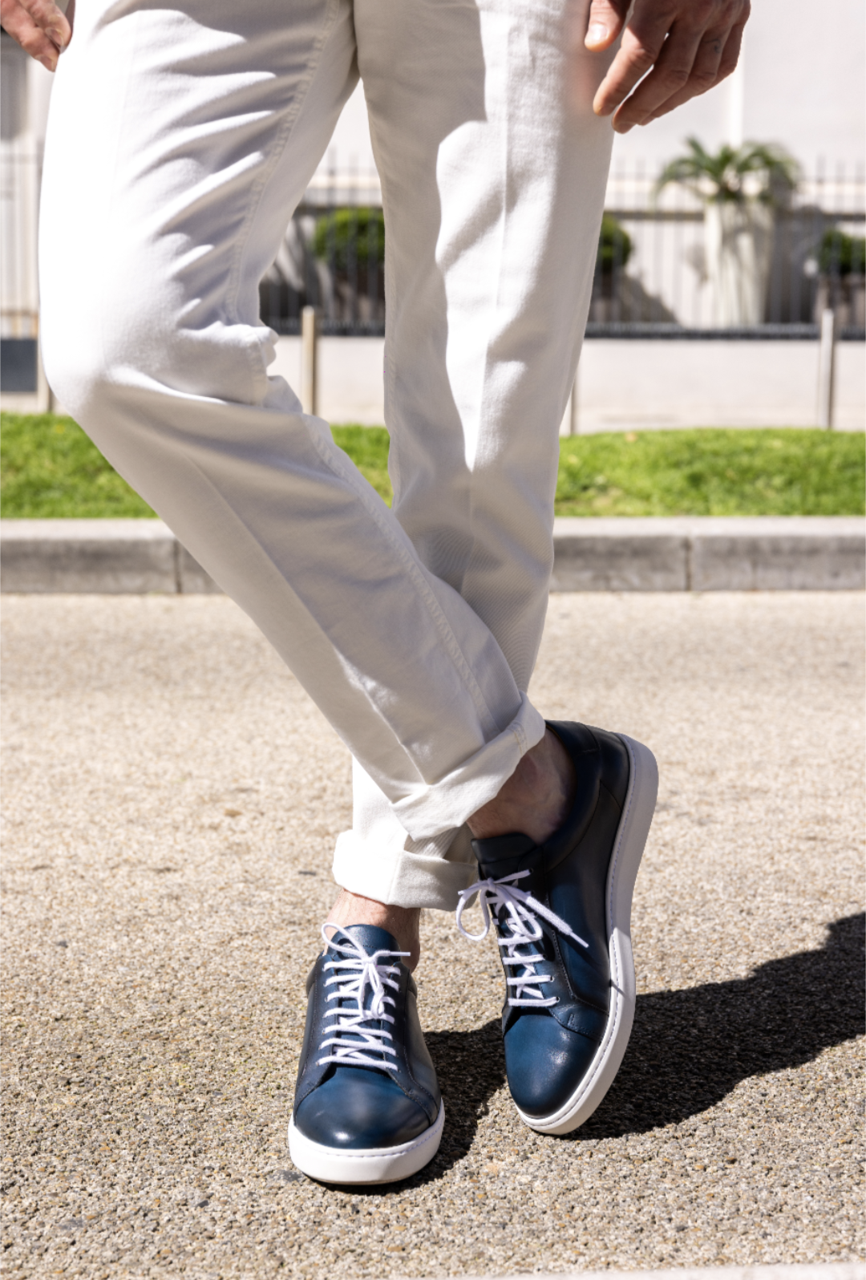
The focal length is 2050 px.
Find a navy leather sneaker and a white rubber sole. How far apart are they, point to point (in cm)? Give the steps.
Navy leather sneaker: pixel (572, 929), depth ~ 139.3 cm
White rubber sole: pixel (617, 945), depth ~ 141.7 cm
Gap across the image ~ 3.6 cm
Depth gap = 141.7 - 139.3 = 2.4 cm
Straight-line distance = sqrt(gap across the image**2 + depth gap**2) = sqrt(3.6**2 + 2.4**2) = 4.3 cm
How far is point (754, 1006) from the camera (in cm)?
152.2
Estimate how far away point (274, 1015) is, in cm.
150.0
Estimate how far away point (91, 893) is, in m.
1.754
